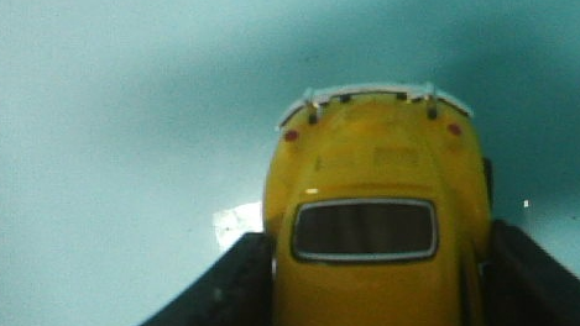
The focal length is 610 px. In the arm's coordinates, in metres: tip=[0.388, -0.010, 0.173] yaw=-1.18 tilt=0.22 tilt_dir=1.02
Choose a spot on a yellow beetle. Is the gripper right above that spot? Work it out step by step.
Yellow beetle: pixel (377, 279)
Where the gripper would land: (375, 302)
Error right in the image ≈ 0.001 m
Error up in the image ≈ 0.009 m
Image right, in the arm's axes = (cos(yaw), sin(yaw)) = (cos(-1.18), sin(-1.18)) = (0.381, -0.925)
Image up, in the arm's axes = (-sin(yaw), cos(yaw)) = (0.925, 0.381)
Move = error right × image right + error up × image up = 0.001 × (0.381, -0.925) + 0.009 × (0.925, 0.381) = (0.009, 0.003) m
Target = tip + move = (0.388, -0.010) + (0.009, 0.003) = (0.397, -0.007) m
Distance to move = √(0.009² + 0.003²) = 0.009 m
Lined up (within 0.02 m)? 0.009 < 0.02, so yes
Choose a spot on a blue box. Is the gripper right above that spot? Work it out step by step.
Blue box: pixel (131, 43)
Where the gripper would land: (375, 302)
Error right in the image ≈ -0.074 m
Error up in the image ≈ 0.044 m
Image right, in the arm's axes = (cos(yaw), sin(yaw)) = (cos(-1.18), sin(-1.18)) = (0.381, -0.925)
Image up, in the arm's axes = (-sin(yaw), cos(yaw)) = (0.925, 0.381)
Move = error right × image right + error up × image up = -0.074 × (0.381, -0.925) + 0.044 × (0.925, 0.381) = (0.013, 0.085) m
Target = tip + move = (0.388, -0.010) + (0.013, 0.085) = (0.401, 0.075) m
Distance to move = √(0.013² + 0.085²) = 0.086 m
Lined up (within 0.02 m)? 0.086 ≥ 0.02, so no
